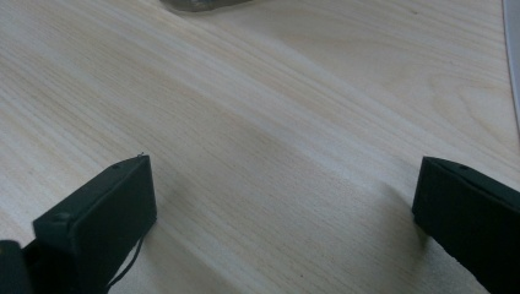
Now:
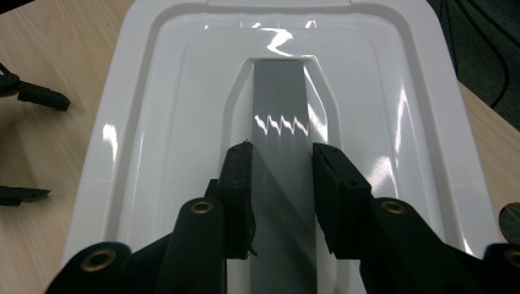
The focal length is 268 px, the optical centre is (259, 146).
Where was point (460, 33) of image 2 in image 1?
out of view
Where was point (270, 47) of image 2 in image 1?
out of view
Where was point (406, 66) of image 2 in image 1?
out of view
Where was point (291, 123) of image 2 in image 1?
out of view
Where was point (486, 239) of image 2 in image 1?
out of view
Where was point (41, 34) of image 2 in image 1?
out of view
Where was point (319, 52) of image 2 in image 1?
out of view
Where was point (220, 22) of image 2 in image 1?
out of view
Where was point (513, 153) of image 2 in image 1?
out of view
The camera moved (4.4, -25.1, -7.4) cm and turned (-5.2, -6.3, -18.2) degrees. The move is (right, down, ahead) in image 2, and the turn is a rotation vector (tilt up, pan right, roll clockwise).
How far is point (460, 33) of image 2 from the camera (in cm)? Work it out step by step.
In image 1: out of view, so can't triangulate
Estimated depth ≈ 116.9 cm
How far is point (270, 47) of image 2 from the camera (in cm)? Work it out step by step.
In image 1: out of view, so can't triangulate
Estimated depth ≈ 17.7 cm
